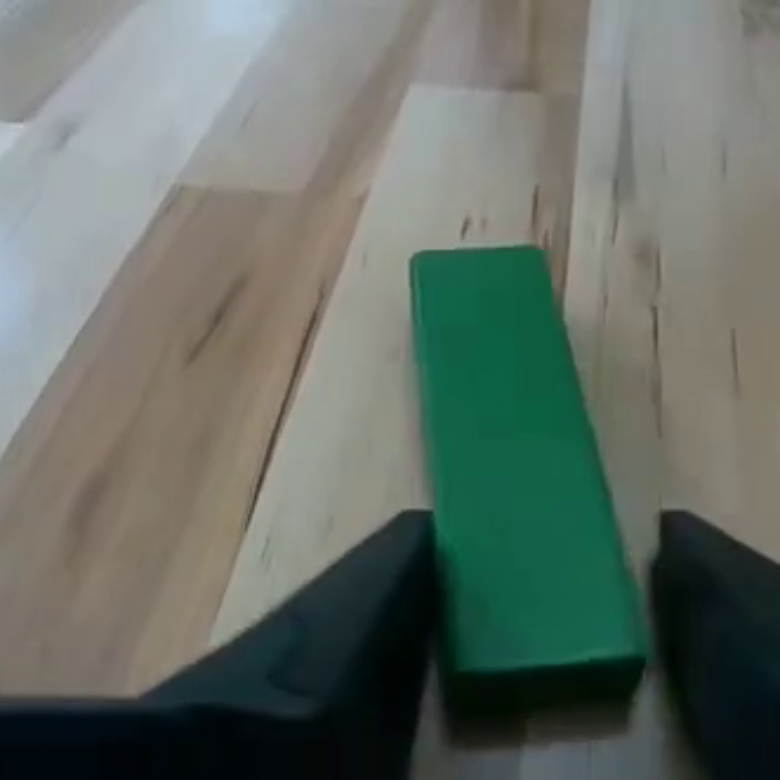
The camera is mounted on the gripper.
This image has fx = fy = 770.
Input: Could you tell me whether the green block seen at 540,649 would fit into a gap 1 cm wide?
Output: no
